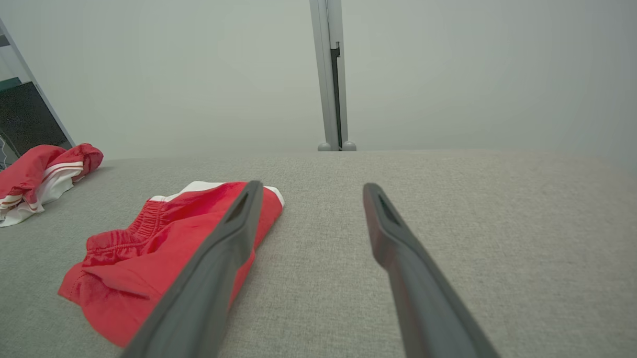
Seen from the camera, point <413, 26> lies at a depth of 54.4 centimetres.
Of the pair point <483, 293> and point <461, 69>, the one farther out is point <461, 69>.
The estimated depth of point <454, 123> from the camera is 63.9 centimetres.
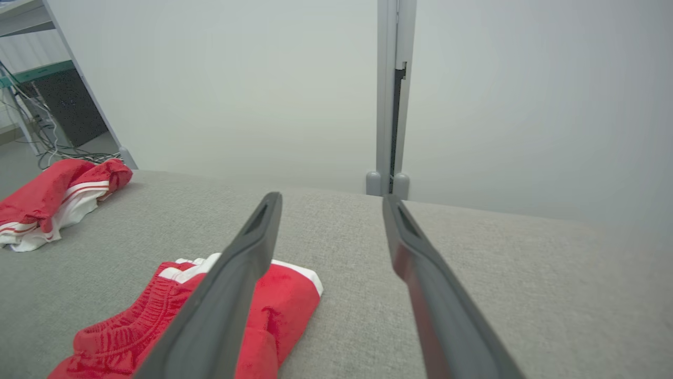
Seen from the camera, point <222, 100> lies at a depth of 69.5 centimetres.
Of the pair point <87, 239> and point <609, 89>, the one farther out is point <609, 89>.
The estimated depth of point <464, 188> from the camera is 61.6 centimetres.
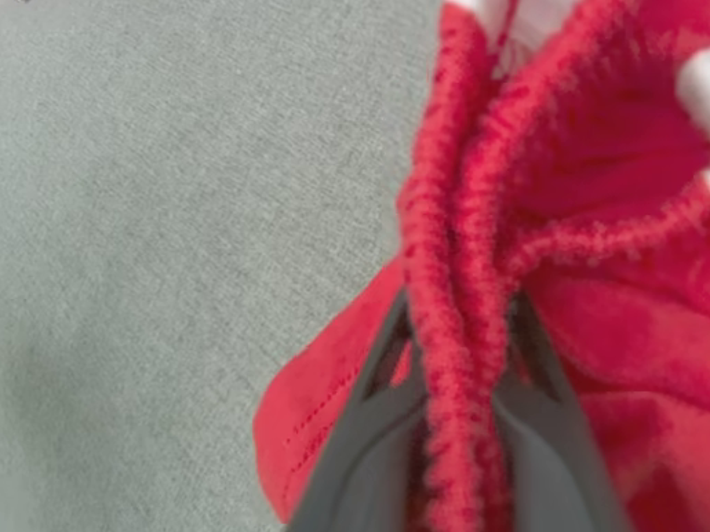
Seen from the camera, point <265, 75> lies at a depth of 25.8 centimetres.
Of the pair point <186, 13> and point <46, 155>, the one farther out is point <46, 155>.
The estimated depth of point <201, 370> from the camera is 24.2 centimetres.
